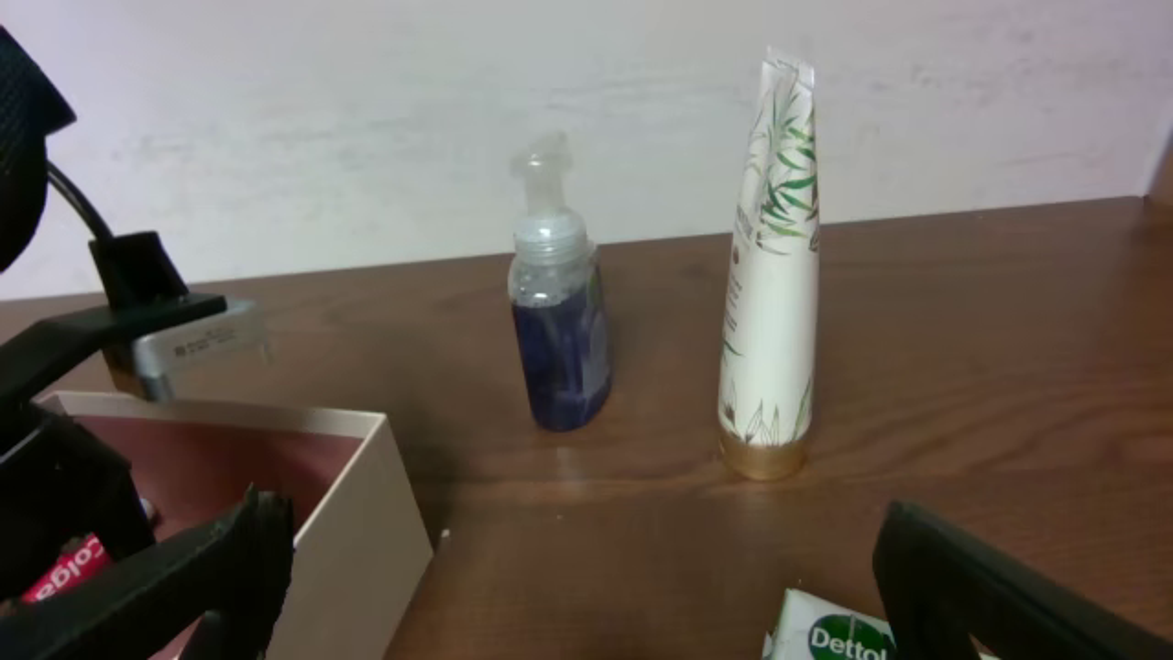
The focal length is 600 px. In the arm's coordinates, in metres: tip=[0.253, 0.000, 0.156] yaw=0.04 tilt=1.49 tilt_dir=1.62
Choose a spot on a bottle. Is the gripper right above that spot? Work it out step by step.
Bottle: pixel (556, 285)
Where the gripper would land: below the image
Gap right in the image ≈ -0.024 m
Gap up in the image ≈ 0.230 m
Image right, in the arm's axes = (cos(yaw), sin(yaw)) = (cos(0.04), sin(0.04)) = (0.999, 0.040)
Image up, in the arm's axes = (-sin(yaw), cos(yaw)) = (-0.040, 0.999)
Move = gap right * image right + gap up * image up = -0.024 * (0.999, 0.040) + 0.230 * (-0.040, 0.999) = (-0.033, 0.229) m
Goal = tip + move = (0.253, 0.000) + (-0.033, 0.229) = (0.220, 0.229) m
Distance to move = sqrt((-0.033)^2 + 0.229^2) = 0.231 m
Lined up (within 0.02 m)? 0.231 >= 0.02, so no
